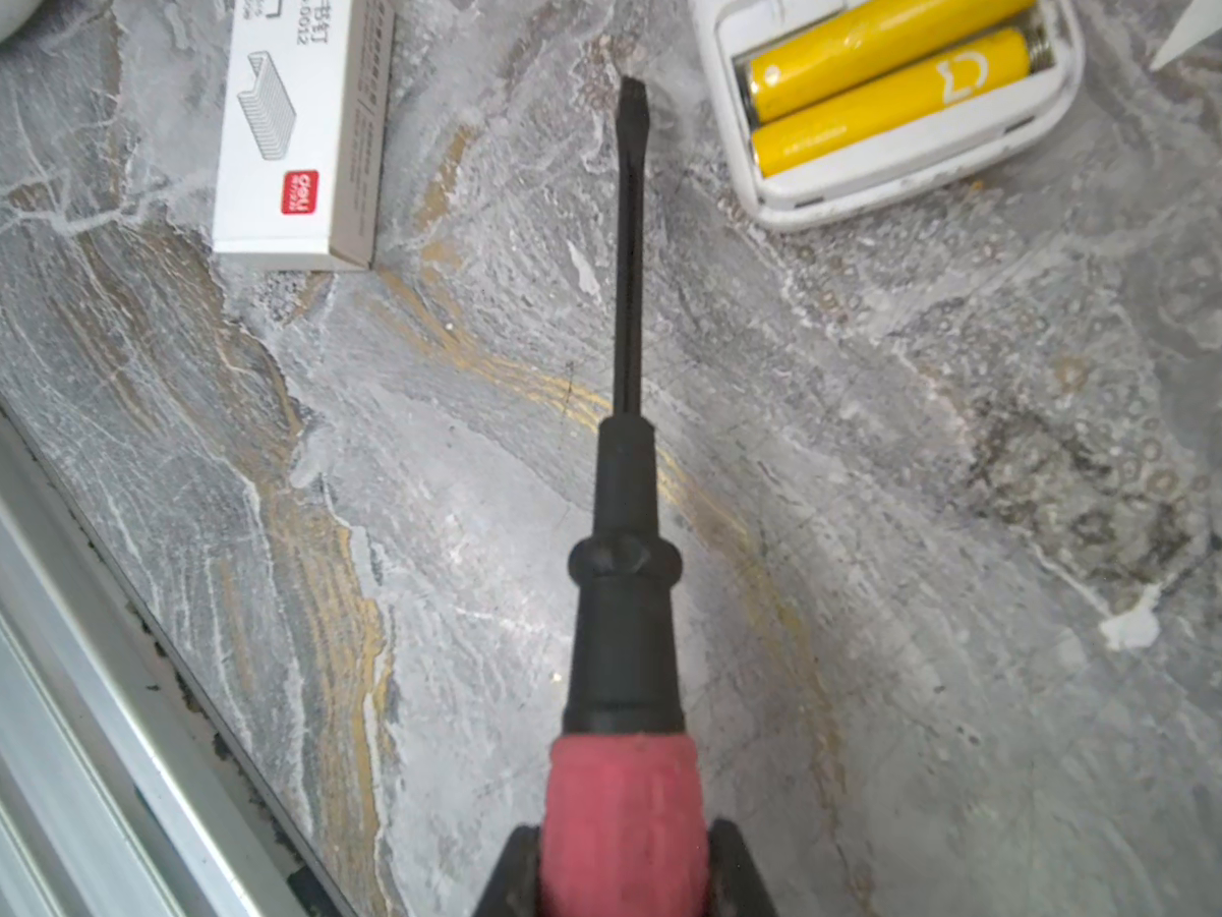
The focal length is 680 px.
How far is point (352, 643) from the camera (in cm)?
14.7
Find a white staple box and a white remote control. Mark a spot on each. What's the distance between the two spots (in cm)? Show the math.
White staple box: pixel (304, 106), depth: about 14.0 cm
White remote control: pixel (905, 181), depth: about 11.5 cm
Offset in the image plane: about 11.5 cm
Depth offset = 14.0 - 11.5 = 2.5 cm
Distance = sqrt(offset in the image plane^2 + depth offset^2) = sqrt(11.5^2 + 2.5^2) = 11.8 cm
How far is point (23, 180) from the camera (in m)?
0.184
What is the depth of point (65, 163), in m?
0.180
